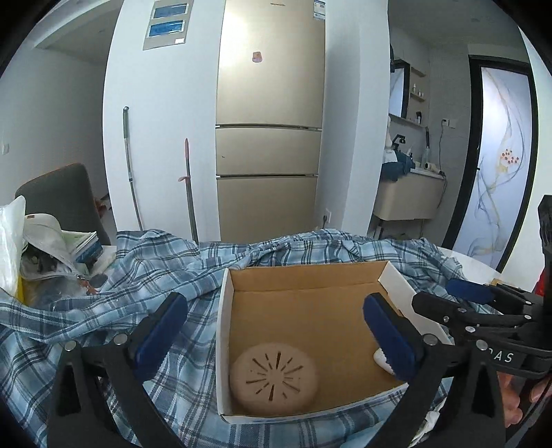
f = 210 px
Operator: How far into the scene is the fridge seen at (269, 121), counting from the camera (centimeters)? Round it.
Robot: around 91 cm
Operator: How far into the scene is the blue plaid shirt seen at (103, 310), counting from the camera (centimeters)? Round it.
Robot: around 16 cm
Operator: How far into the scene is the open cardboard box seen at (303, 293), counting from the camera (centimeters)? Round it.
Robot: around 29 cm
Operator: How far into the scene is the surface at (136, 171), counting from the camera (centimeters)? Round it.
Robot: around 128 cm
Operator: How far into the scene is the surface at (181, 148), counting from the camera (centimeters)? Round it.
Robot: around 130 cm
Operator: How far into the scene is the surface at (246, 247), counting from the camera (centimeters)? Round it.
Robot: around 38 cm
